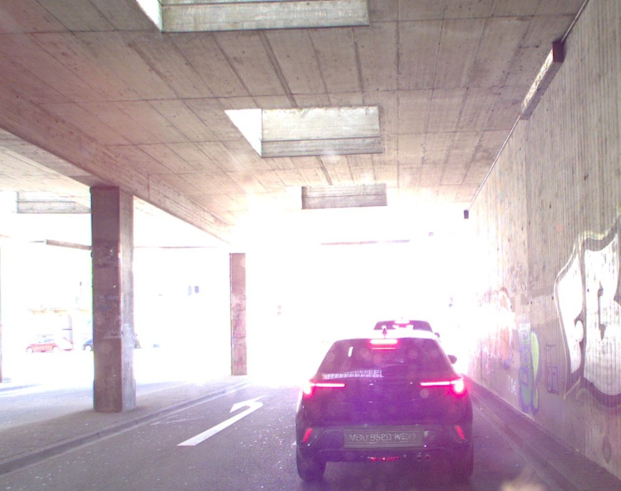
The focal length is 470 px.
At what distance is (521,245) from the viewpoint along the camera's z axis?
7.32 metres

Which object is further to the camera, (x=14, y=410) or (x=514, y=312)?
(x=14, y=410)

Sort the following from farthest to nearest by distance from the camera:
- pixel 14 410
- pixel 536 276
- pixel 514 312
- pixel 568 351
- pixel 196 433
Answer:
pixel 14 410
pixel 514 312
pixel 196 433
pixel 536 276
pixel 568 351

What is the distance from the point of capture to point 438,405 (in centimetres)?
411

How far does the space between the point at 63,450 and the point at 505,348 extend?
7.21 meters

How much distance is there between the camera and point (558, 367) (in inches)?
213

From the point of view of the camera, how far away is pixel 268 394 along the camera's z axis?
1131 cm

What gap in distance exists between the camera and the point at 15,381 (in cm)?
1785

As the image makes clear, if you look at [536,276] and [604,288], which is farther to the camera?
[536,276]

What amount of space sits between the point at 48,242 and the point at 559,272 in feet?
59.2

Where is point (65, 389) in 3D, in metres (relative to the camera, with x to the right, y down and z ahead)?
(-7.03, 4.34, 15.16)

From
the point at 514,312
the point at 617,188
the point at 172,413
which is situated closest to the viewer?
the point at 617,188

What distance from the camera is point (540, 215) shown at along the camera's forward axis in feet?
21.0

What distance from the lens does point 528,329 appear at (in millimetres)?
6851

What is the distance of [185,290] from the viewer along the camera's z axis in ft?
168

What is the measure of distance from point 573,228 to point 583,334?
1.21 m

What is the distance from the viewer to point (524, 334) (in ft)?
23.1

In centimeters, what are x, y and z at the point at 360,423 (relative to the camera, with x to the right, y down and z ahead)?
(48, 163, 418)

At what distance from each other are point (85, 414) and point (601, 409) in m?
8.28

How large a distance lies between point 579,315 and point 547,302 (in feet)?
3.55

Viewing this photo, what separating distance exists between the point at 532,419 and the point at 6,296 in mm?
17704

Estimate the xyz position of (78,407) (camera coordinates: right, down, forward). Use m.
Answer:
(-4.71, 3.42, 10.60)

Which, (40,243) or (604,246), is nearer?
(604,246)
